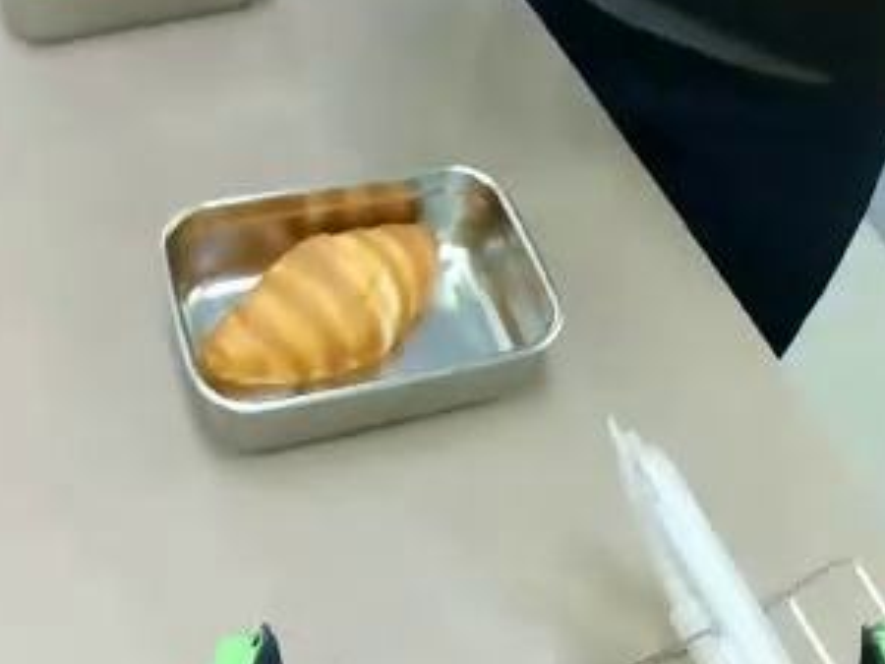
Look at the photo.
The camera is separated from the tray at (488, 243) by 23.3 inches.
Lengthwise, the tray at (488, 243) comes in at around 7.6 inches.
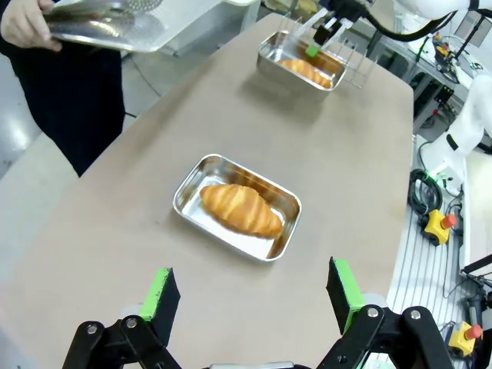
The camera is separated from the brown croissant at (297, 65) by 23.6 inches.
